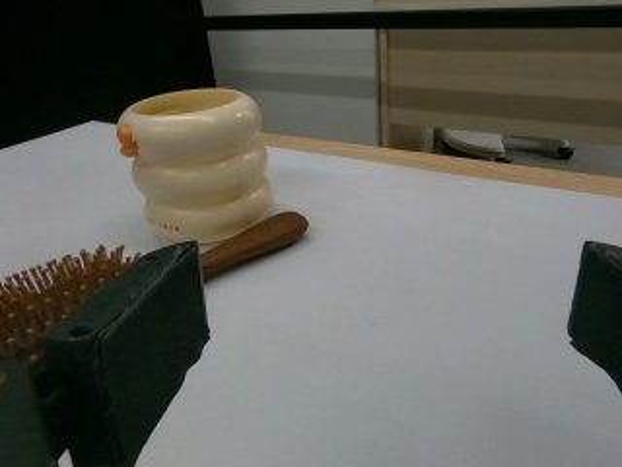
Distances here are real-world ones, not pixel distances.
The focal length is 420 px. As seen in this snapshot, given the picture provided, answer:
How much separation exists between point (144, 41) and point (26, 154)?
0.913 meters

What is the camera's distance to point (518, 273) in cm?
26.5

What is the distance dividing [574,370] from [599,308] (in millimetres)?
141

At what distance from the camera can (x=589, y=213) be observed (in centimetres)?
31.6

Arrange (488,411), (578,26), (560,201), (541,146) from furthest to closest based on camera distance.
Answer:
(541,146)
(578,26)
(560,201)
(488,411)

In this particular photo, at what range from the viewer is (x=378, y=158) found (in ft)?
1.617

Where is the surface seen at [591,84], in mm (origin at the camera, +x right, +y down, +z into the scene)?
(796, -422, 1122)

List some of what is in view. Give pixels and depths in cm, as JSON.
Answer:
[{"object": "cup", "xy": [197, 162], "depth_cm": 29.9}]

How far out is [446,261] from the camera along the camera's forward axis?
28.4cm

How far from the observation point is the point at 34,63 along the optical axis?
3.567ft

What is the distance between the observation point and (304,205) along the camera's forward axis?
37.8 cm

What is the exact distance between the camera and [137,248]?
0.340 meters

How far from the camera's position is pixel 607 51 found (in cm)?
106.1

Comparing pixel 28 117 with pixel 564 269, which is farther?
pixel 28 117

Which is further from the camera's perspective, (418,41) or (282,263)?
(418,41)

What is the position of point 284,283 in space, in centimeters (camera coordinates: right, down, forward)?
(-1.7, 3.3, 28.3)

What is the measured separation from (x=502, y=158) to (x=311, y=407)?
184.3 centimetres

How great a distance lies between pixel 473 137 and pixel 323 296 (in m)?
1.840
